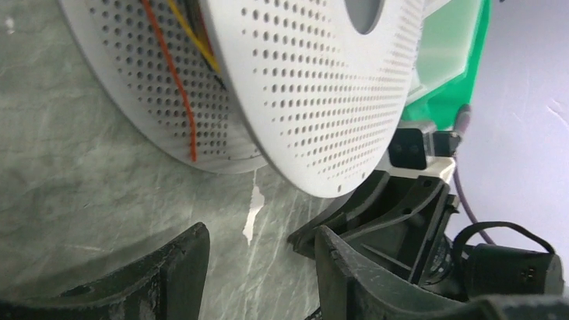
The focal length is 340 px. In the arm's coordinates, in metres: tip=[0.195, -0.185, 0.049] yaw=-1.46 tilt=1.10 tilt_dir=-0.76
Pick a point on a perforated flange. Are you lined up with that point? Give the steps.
Perforated flange: at (318, 77)
Where the gripper would land if lowered straight down: (193, 209)
Gap right in the picture ~ 0.001 m
Gap up in the picture ~ 0.064 m
Picture right, in the arm's axes = (cos(yaw), sin(yaw)) = (cos(-1.46), sin(-1.46)) = (0.111, -0.994)
Picture up, in the arm's axes = (-sin(yaw), cos(yaw)) = (0.994, 0.111)
Move = gap right * picture right + gap up * picture up = 0.001 * (0.111, -0.994) + 0.064 * (0.994, 0.111) = (0.064, 0.006) m
Goal = tip + move = (0.195, -0.185) + (0.064, 0.006) = (0.259, -0.179) m
Length of the move = sqrt(0.064**2 + 0.006**2) = 0.064 m
Lined up (within 0.02 m)? 0.064 >= 0.02, so no
